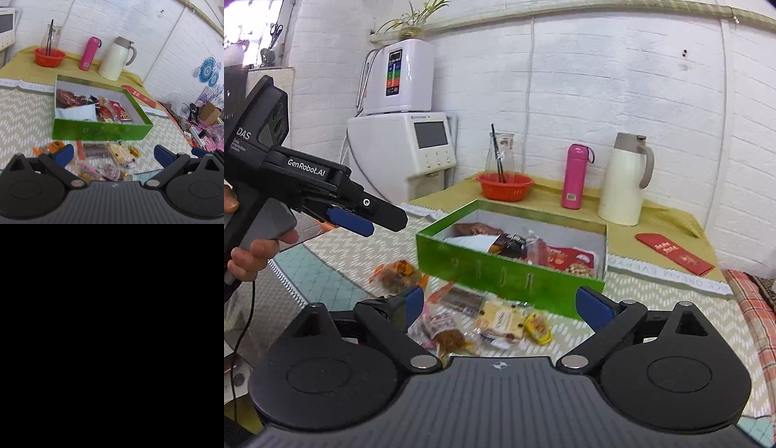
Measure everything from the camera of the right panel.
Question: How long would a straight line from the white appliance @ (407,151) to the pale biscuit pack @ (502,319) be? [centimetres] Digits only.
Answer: 70

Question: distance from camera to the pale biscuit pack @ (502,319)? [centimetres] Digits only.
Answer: 29

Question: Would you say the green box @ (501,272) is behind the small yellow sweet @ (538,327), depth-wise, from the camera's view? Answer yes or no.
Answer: yes

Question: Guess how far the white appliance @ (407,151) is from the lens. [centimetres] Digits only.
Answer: 80

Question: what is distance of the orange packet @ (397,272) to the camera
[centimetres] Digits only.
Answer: 33

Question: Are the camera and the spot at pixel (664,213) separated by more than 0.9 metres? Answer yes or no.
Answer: no

